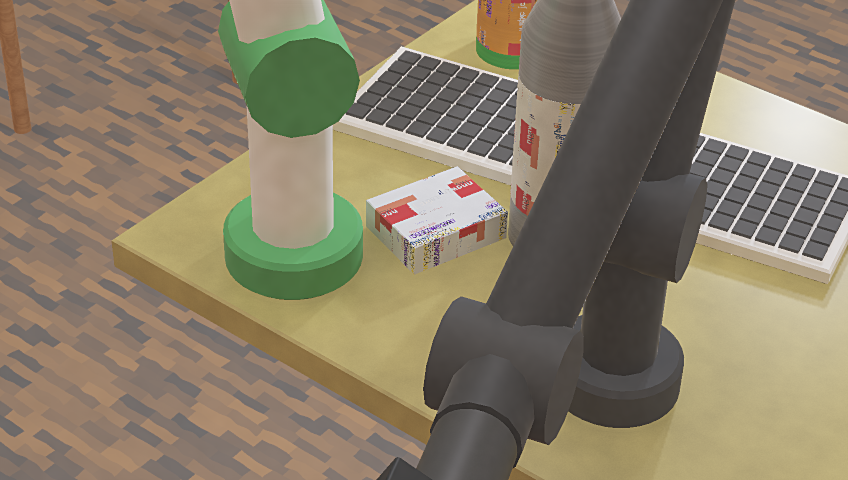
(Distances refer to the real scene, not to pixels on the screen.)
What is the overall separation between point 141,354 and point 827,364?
1352mm

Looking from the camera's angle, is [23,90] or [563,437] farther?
[23,90]

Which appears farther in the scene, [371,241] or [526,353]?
[371,241]

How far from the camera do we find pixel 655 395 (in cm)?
117.0

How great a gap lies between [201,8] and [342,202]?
188.8 centimetres

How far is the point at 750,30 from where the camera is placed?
3.119 metres

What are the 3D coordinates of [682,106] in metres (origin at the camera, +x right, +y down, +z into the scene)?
(0.165, -0.085, 1.093)

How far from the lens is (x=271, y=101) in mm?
1174

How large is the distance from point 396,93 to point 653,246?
441mm

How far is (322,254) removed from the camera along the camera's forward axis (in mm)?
1273

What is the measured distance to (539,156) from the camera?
126.7 cm

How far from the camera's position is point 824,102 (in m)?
2.940

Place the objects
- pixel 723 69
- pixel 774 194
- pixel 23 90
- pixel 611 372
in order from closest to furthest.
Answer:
1. pixel 611 372
2. pixel 774 194
3. pixel 23 90
4. pixel 723 69

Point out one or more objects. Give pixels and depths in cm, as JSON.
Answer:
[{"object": "box", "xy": [436, 219], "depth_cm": 132.1}]

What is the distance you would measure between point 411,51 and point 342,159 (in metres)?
0.158

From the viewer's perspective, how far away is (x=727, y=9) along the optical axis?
109.8cm

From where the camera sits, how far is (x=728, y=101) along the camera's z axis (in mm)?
1507

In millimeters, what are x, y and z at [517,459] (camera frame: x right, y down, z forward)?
(53, 125, 976)
